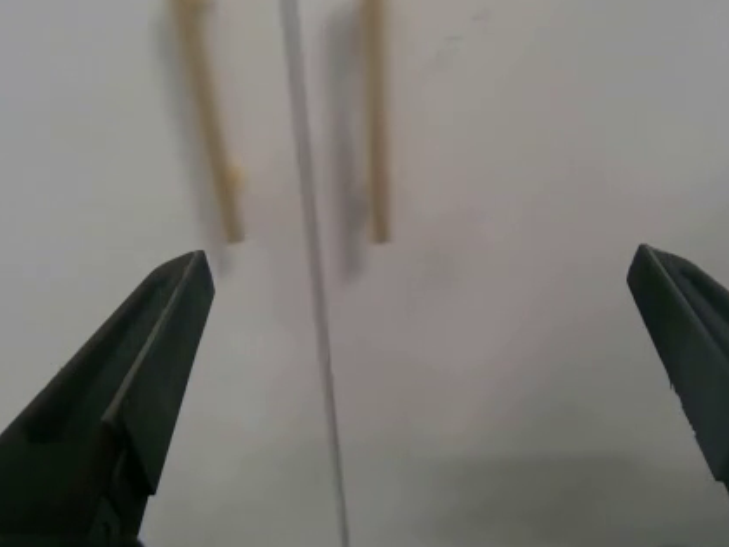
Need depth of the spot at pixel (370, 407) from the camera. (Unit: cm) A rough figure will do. The camera is 42 centimeters from the spot at pixel (370, 407).
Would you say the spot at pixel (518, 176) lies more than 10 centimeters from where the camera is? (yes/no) Yes
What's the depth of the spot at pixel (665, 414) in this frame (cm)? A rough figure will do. About 42 centimeters.
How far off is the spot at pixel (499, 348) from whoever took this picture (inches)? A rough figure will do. Depth: 15 inches.
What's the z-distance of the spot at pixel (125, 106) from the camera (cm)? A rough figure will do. Its depth is about 28 centimeters.
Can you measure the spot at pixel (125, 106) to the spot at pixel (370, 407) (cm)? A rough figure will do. Looks like 26 centimeters.
